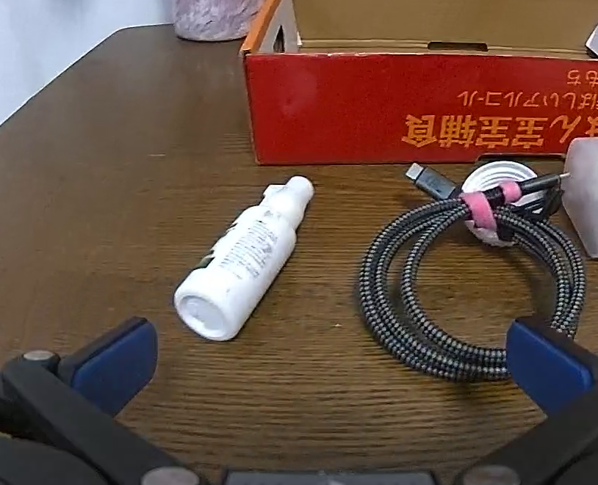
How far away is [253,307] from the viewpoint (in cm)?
21.9

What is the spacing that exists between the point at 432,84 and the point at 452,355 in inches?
6.25

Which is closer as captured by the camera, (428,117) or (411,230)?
(411,230)

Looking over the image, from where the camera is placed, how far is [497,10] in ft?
1.511

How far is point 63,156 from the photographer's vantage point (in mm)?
358

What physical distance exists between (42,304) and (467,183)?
8.39 inches

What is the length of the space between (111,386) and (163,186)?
0.217 meters

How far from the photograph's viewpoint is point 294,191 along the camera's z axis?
265 mm

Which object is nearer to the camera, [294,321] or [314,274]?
[294,321]

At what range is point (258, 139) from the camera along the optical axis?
31.6cm

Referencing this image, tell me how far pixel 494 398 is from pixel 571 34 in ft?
1.406

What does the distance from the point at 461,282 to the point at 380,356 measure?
5.6 centimetres

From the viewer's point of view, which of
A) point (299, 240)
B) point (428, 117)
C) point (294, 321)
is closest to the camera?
point (294, 321)

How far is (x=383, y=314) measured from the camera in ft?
0.679

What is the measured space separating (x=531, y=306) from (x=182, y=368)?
0.147 m

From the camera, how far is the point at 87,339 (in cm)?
22.3

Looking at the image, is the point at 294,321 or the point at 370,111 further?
the point at 370,111

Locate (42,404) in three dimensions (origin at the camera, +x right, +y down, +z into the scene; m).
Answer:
(-0.041, 0.027, 0.079)

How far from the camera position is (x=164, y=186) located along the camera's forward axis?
31.8 centimetres

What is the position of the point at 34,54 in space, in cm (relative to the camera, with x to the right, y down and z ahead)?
(-38.6, -26.0, 69.1)

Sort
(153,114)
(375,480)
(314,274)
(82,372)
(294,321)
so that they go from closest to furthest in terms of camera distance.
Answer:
(375,480) → (82,372) → (294,321) → (314,274) → (153,114)

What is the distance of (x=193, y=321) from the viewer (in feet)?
0.708

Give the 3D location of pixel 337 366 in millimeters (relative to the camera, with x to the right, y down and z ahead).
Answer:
(14, 48, 207)
